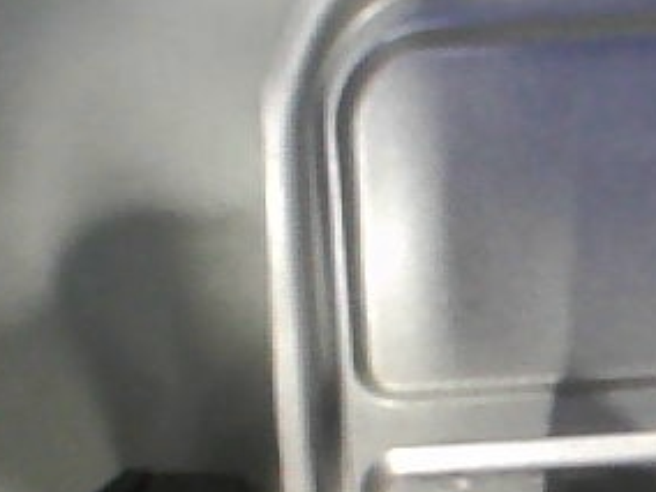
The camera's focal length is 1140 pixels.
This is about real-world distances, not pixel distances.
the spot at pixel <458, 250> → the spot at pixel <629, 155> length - 19 millimeters
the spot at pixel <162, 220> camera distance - 120 millimeters
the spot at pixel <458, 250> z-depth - 115 millimeters
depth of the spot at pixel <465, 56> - 116 millimeters
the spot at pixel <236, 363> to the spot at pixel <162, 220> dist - 17 millimeters
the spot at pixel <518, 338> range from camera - 117 millimeters
